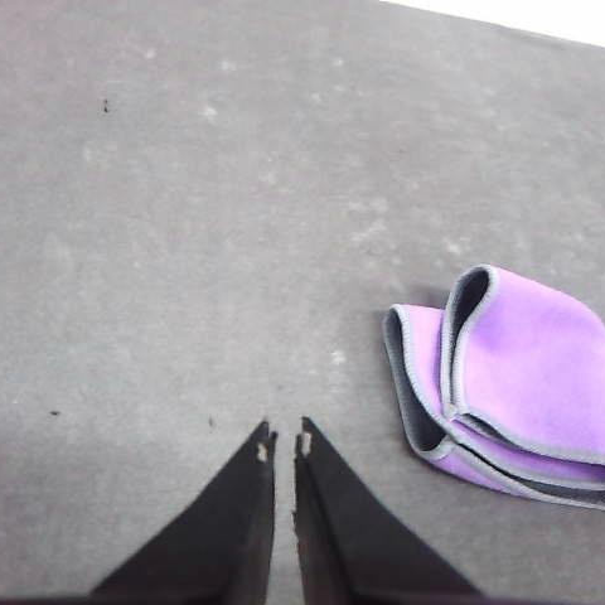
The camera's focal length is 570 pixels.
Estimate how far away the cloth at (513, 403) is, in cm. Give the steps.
Actual span ≈ 13.1 cm
Edges: (472, 269), (543, 499)
Apparent span = √((543 − 472)² + (499 − 269)²) = 241 px
Depth = focal length × actual span / apparent span = 570 × 13.1 / 241 = 31.0 cm
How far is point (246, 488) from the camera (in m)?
0.094
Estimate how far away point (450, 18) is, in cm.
68.9
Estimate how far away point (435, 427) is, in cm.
30.0
